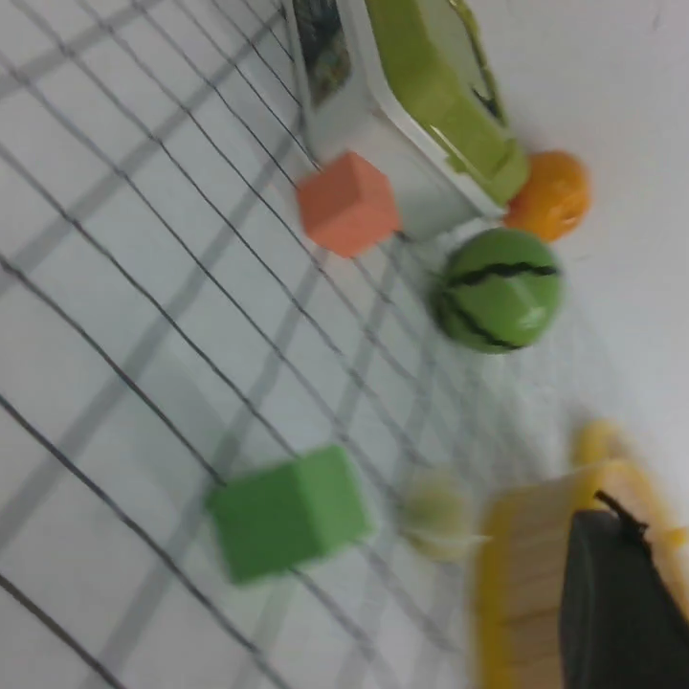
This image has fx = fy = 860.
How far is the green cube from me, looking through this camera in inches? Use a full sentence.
The camera is separated from the green cube by 10.6 inches.
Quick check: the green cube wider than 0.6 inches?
Yep
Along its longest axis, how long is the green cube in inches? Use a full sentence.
Judging from the image, the green cube is about 1.9 inches long.
